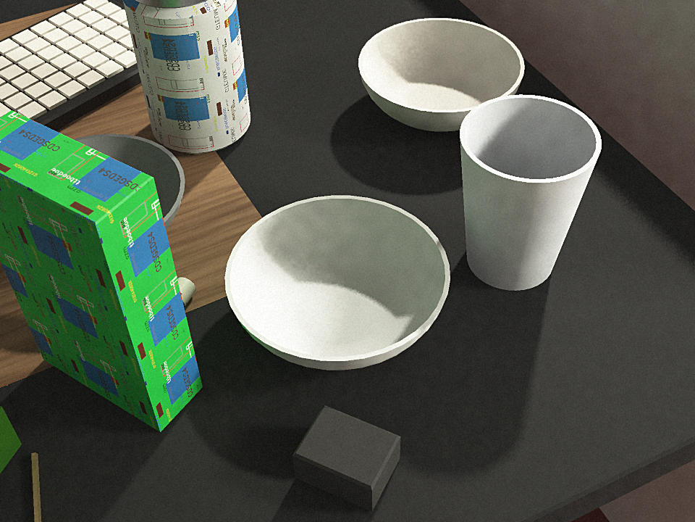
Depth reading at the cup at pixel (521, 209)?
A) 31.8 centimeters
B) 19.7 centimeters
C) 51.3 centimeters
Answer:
C
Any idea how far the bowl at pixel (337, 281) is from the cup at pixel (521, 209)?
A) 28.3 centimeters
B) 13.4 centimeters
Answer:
B
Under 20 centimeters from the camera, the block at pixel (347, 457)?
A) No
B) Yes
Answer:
A
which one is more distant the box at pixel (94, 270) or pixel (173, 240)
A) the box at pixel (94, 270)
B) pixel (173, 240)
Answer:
B
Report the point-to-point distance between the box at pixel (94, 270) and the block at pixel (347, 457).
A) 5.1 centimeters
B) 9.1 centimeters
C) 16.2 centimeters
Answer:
C
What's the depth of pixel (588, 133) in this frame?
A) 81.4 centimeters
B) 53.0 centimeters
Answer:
B
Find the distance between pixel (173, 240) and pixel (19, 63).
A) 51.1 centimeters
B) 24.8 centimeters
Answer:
B
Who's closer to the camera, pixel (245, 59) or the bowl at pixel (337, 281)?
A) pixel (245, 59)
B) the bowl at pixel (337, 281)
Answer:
B
